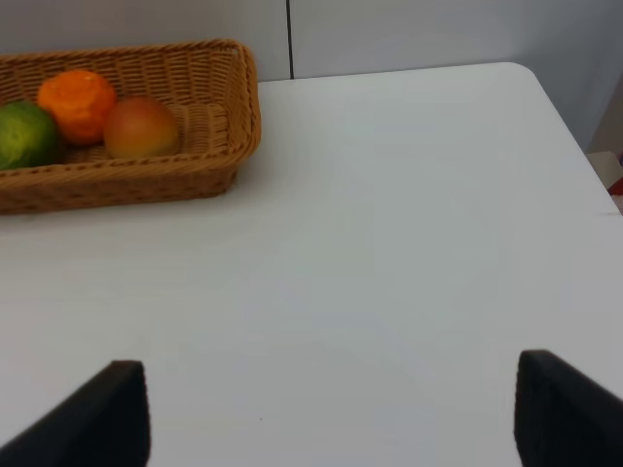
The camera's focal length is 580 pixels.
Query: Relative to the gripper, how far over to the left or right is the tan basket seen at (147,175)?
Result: Just about 139 millimeters to the left.
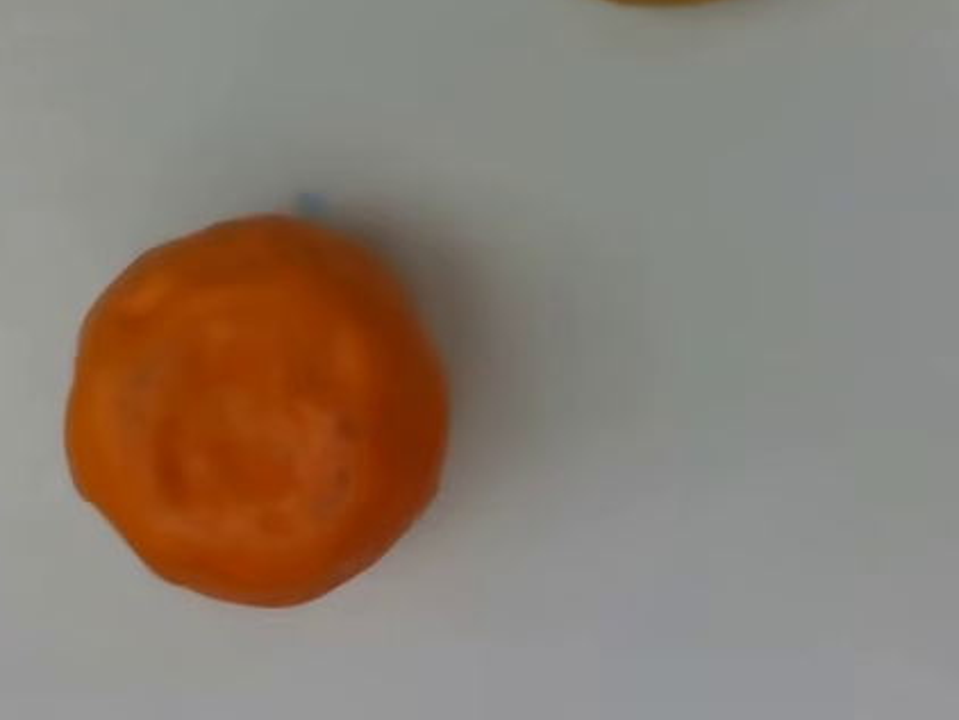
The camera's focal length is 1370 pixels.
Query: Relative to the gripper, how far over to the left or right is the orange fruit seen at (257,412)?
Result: Just about 33 millimeters to the left.
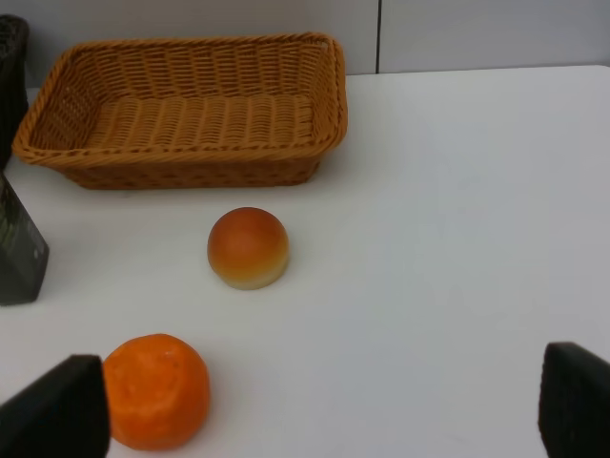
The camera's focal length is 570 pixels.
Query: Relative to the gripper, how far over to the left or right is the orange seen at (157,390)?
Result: Just about 96 millimeters to the left.
